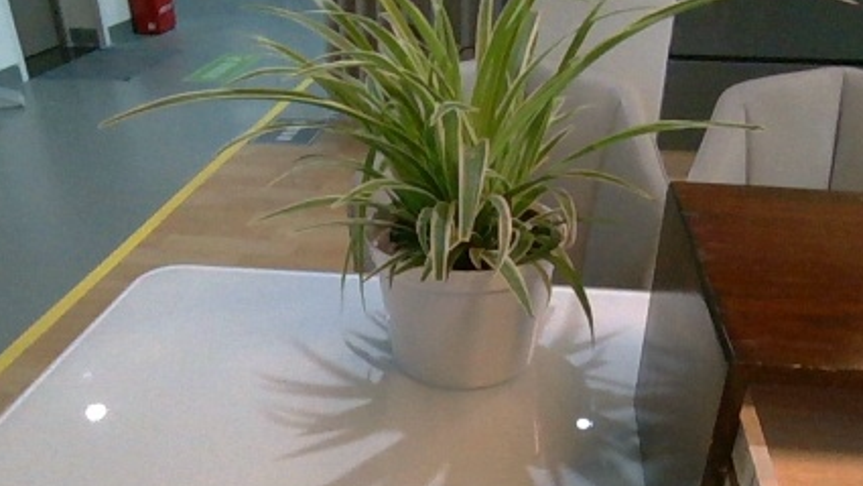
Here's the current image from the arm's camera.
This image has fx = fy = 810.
Determine whether the white pot at (463, 332) is wider than 0.21 meters. (yes/no)
No.
Which is nearer to us in this shot, the white pot at (463, 332) or the potted plant at (433, 224)?
The potted plant.
